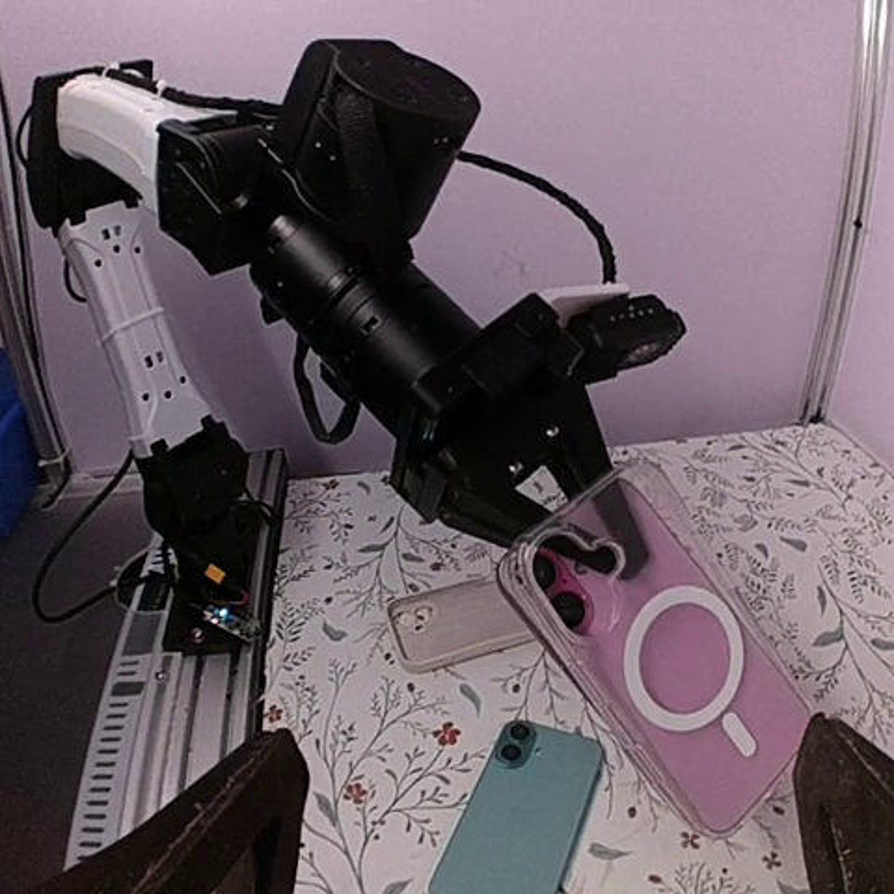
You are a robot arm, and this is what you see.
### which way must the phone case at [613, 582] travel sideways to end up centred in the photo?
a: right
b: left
b: left

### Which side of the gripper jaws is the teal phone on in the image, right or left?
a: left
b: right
a: left

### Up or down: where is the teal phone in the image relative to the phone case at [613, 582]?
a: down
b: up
a: down

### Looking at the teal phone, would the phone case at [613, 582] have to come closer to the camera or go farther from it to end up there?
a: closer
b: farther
b: farther

